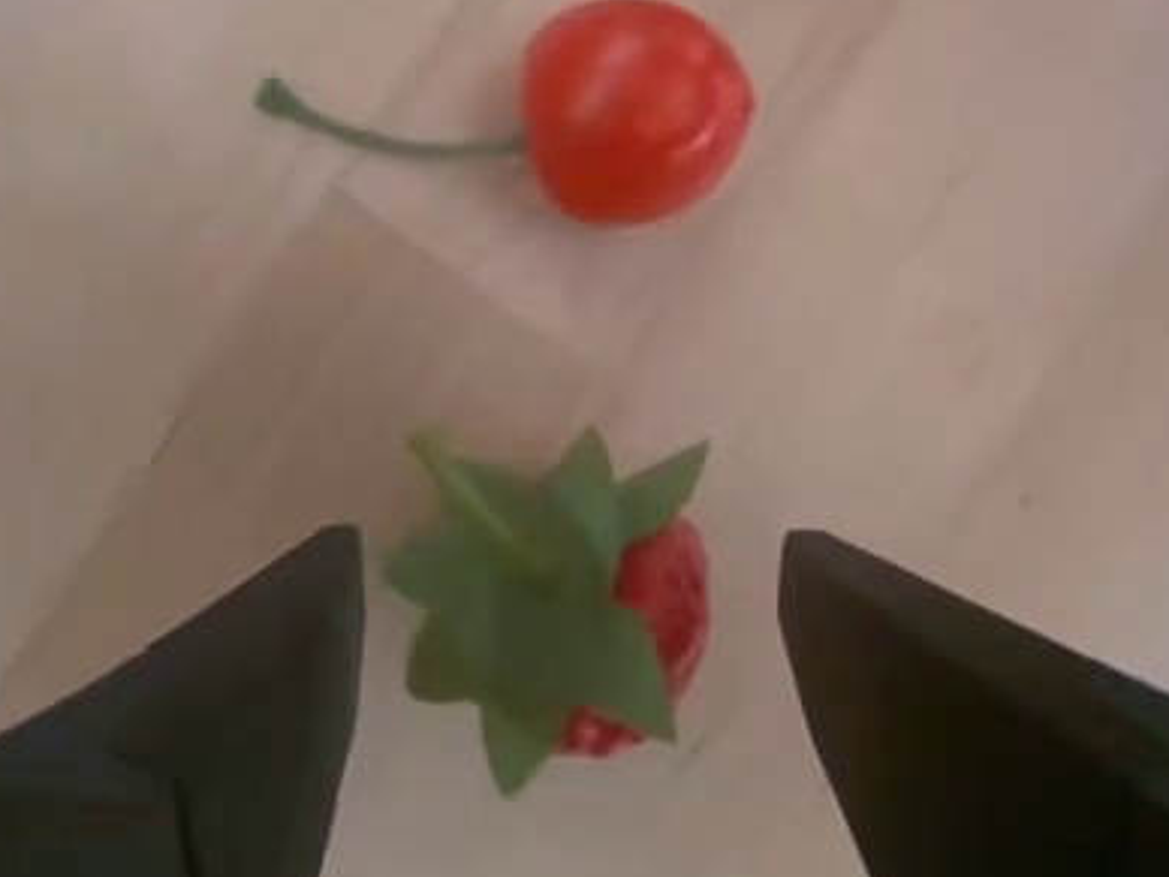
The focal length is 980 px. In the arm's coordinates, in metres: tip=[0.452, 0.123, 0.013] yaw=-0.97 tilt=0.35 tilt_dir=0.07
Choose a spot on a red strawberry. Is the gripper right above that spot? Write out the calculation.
Red strawberry: at (661, 568)
Where the gripper would land: (557, 591)
Offset right in the picture ≈ 0.012 m
Offset up in the picture ≈ 0.002 m
Picture right, in the arm's axes = (cos(yaw), sin(yaw)) = (cos(-0.97), sin(-0.97)) = (0.565, -0.825)
Picture up, in the arm's axes = (-sin(yaw), cos(yaw)) = (0.825, 0.565)
Move = offset right · picture right + offset up · picture up = 0.012 · (0.565, -0.825) + 0.002 · (0.825, 0.565) = (0.008, -0.009) m
New position = tip + move = (0.452, 0.123) + (0.008, -0.009) = (0.460, 0.114) m
Distance to move = √(0.008² + (-0.009)²) = 0.012 m
Lined up (within 0.02 m)? 0.012 < 0.02, so yes
